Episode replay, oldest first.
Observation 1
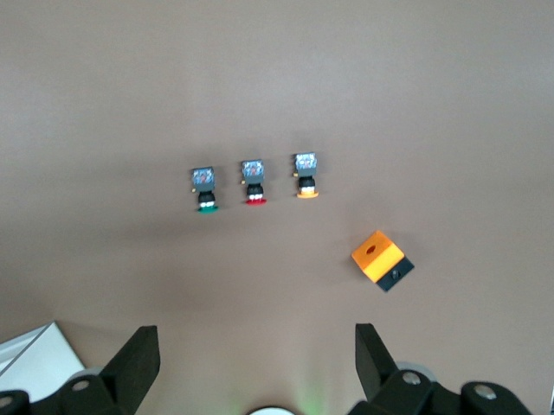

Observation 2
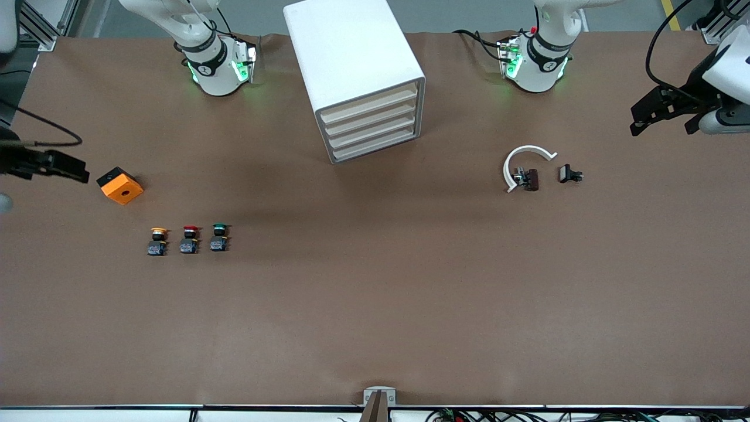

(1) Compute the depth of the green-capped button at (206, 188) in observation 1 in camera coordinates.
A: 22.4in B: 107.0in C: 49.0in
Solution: A
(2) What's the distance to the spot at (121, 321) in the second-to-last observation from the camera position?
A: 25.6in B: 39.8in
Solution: A
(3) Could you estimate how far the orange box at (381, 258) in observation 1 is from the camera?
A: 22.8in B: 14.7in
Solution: A
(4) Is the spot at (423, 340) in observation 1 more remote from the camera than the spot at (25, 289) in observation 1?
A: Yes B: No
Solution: A
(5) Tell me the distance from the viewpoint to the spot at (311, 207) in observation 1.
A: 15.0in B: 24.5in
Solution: B
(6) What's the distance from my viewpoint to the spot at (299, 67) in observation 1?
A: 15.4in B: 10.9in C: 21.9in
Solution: C
